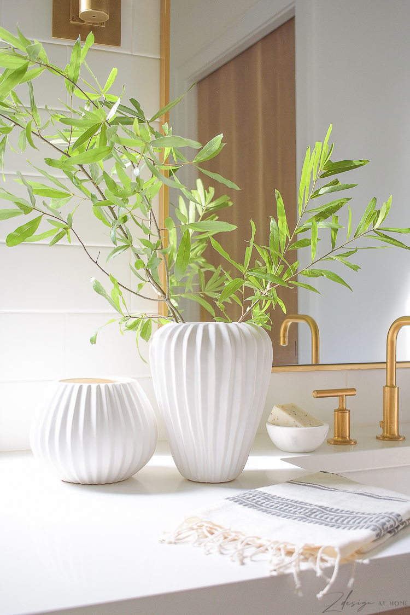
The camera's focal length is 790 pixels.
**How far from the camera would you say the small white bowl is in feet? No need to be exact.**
Looks like 4 feet.

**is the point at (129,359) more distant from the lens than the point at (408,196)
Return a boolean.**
False

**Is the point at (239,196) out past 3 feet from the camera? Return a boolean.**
True

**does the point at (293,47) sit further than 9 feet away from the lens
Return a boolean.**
False

